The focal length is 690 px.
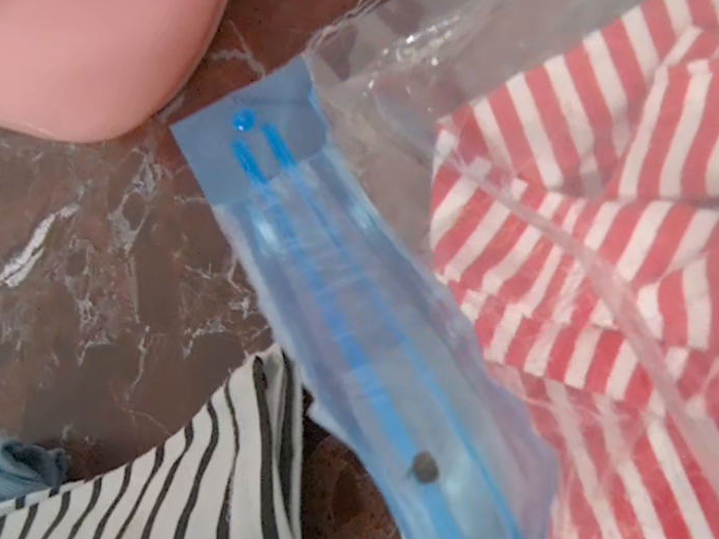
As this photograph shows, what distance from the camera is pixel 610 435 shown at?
149 mm

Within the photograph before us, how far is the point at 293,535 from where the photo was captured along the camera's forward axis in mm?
218

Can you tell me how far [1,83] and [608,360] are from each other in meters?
0.263

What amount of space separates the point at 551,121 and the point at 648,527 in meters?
0.093

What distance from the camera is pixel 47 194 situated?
0.428 m

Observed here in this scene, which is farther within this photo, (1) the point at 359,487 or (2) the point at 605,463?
(1) the point at 359,487

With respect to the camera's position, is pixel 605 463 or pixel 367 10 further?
pixel 367 10

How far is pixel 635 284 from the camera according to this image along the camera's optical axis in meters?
0.149

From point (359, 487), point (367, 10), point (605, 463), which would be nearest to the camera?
point (605, 463)

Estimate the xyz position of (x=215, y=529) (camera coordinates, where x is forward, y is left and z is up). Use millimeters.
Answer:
(234, 46, -81)

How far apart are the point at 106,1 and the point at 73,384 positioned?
0.172m

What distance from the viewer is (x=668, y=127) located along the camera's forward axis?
0.151 metres

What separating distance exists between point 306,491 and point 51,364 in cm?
20.7

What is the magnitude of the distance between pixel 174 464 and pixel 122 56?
6.19 inches

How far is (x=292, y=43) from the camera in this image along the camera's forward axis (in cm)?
29.2

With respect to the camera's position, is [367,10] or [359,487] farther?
[367,10]

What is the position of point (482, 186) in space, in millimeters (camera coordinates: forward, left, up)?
(177, -32, 19)

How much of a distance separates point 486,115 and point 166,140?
205mm

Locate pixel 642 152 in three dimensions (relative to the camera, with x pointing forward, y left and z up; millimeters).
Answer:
(154, -65, 25)

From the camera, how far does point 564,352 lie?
158 mm

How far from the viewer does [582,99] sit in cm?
16.6

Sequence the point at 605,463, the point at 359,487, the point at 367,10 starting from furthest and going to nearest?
the point at 367,10, the point at 359,487, the point at 605,463

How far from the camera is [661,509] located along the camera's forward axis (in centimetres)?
13.9
